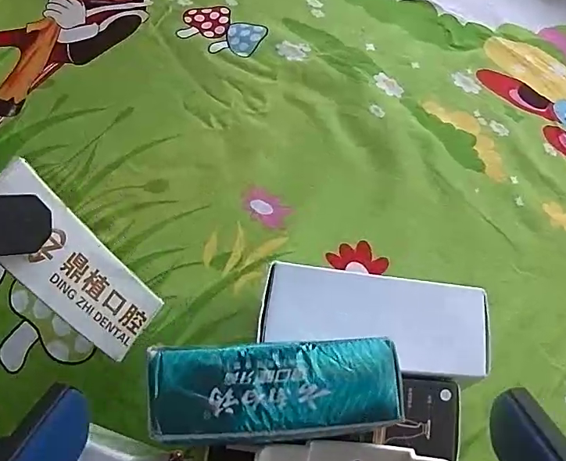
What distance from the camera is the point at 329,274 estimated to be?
0.565 feet

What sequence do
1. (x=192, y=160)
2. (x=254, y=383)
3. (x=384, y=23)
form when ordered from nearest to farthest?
(x=254, y=383) → (x=192, y=160) → (x=384, y=23)

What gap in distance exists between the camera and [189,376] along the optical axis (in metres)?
0.124

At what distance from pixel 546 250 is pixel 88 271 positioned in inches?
8.59

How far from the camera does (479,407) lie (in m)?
0.189

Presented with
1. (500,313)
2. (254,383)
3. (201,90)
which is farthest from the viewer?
(201,90)

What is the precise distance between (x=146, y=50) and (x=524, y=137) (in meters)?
0.242

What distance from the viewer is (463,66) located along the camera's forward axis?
0.291m

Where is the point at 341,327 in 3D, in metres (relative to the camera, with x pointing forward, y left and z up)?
(0.163, -0.020, -0.033)

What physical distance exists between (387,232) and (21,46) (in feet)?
0.879

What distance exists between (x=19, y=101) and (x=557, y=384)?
34.2 cm

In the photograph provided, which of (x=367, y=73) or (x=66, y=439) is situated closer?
(x=66, y=439)

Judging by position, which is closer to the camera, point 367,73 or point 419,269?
point 419,269

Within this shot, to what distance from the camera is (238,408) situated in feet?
0.398

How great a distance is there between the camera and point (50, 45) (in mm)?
285

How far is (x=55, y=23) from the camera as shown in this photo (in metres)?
0.292

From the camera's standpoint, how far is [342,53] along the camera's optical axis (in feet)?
0.941

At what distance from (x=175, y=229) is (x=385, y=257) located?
0.099 meters

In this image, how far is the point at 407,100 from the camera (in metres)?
0.271

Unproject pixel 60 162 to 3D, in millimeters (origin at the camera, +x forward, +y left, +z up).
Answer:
(243, 122, 38)

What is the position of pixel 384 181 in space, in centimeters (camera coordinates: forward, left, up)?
(24.2, -5.2, 2.5)

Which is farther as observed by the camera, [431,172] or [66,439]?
[431,172]

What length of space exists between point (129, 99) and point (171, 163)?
0.058 meters
